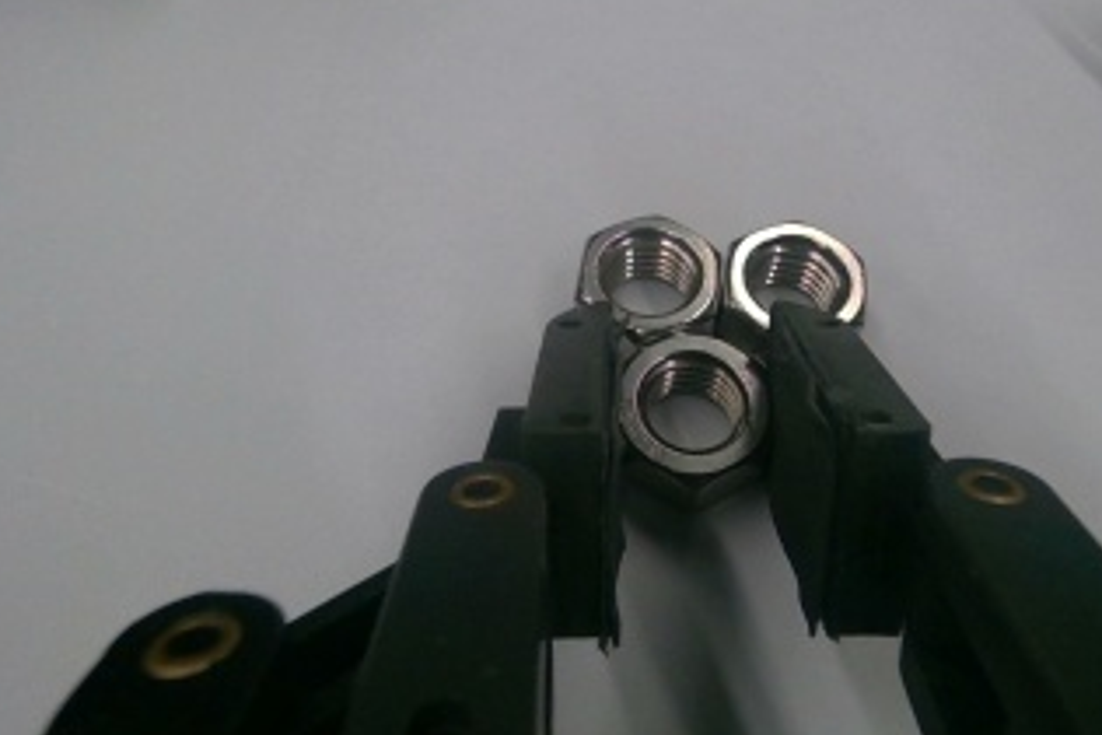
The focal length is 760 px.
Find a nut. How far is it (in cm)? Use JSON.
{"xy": [648, 250], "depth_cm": 10.5}
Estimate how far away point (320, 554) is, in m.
0.10
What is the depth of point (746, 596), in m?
0.10
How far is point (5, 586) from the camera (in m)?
0.10
